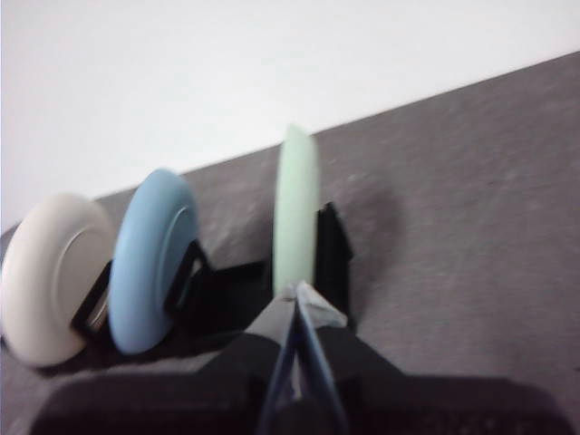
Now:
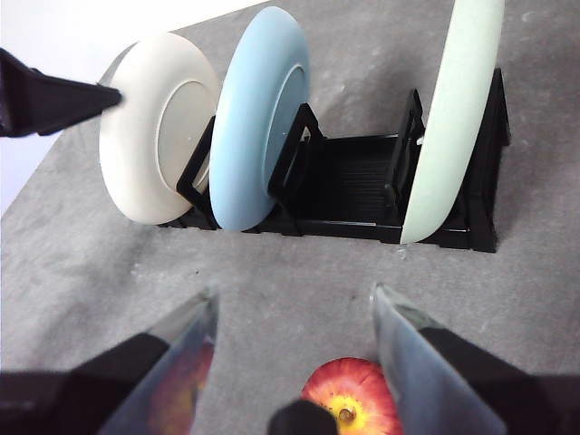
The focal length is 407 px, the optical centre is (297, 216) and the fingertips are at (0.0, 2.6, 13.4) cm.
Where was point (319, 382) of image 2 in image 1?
out of view
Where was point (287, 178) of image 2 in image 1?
[181, 301]
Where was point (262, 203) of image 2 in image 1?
[158, 324]
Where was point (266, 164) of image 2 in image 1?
[161, 287]
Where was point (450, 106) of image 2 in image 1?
[289, 208]
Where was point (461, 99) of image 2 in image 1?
[296, 204]
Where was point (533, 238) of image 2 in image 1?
[378, 318]
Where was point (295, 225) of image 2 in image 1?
[191, 345]
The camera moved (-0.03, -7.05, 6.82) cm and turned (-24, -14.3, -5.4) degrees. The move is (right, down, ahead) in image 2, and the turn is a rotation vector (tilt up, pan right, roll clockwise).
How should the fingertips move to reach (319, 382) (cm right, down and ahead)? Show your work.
Match in image 1: out of view, so can't triangulate
Depth by eye: about 26.1 cm
Right of the camera = (x - centre x) * depth / focal length = (319 - 297) * 26.1 / 407 = 1.4 cm
Down from the camera = (y - centre y) * depth / focal length = (382 - 216) * 26.1 / 407 = 10.6 cm
Offset = (right, down, depth) - fingertips = (1.4, 10.6, 26.1) - (0.0, 2.6, 13.4) = (1.4, 8.0, 12.7) cm
Would the fingertips close on that exact spot? no
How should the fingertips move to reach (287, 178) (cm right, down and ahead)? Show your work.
Match in image 1: (181, 301)
Lens distortion: small
Without the rotation = (181, 301) rotated by (24, 14.3, 5.4) degrees = (287, 121)
Parallax in y = 121 - 178 = -57 px
Pixels from centre = 121 - 216 = -95 px
Depth = (focal length * move down - pixels from centre * move ahead) / parallax = (407 * (-7.05) - (-95) * 6.82) / (-57) = (-2869.35 - (-647.9)) / (-57) = -2221.45 / (-57) = 39.0 cm
Right of the camera = (x - centre x) * depth / focal length = (287 - 297) * 39.0 / 407 = -1.0 cm
Down from the camera = (y - centre y) * depth / focal length = (178 - 216) * 39.0 / 407 = -3.6 cm
Offset = (right, down, depth) - fingertips = (-1.0, -3.6, 39.0) - (0.0, 2.6, 13.4) = (-1.0, -6.2, 25.6) cm
Would the fingertips close on that exact spot? no
